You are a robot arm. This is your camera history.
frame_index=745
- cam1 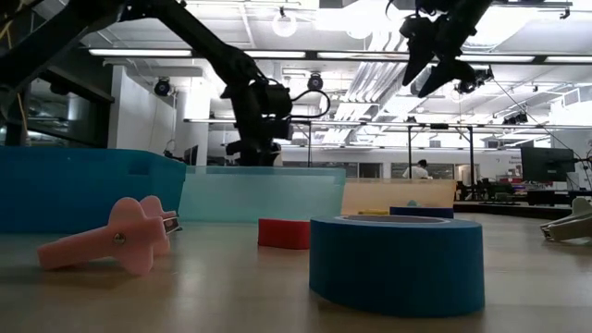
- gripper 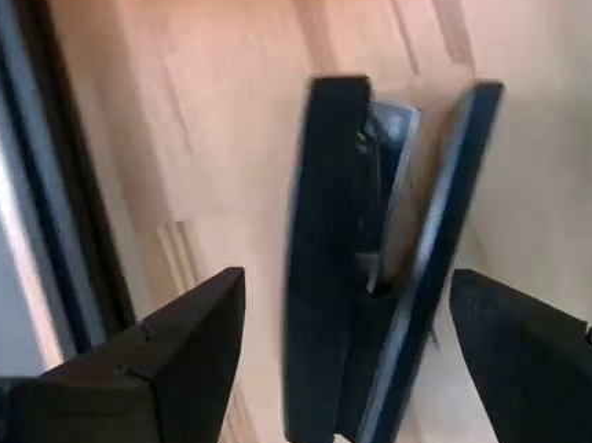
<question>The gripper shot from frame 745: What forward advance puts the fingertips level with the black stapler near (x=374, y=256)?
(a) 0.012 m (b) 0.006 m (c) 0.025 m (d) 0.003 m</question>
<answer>(c) 0.025 m</answer>
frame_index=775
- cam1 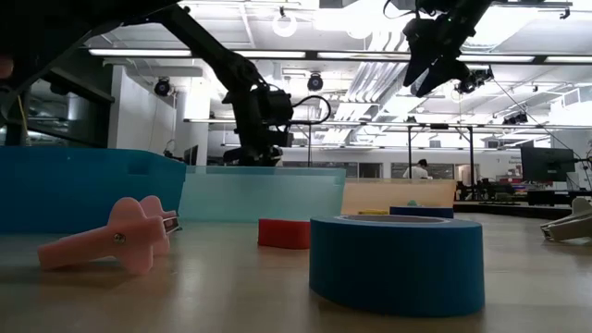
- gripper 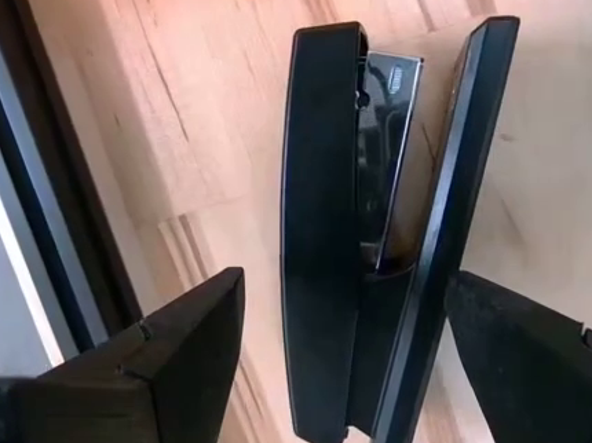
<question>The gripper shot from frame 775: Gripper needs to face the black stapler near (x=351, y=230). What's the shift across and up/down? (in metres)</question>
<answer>Left 0.001 m; up 0.016 m.</answer>
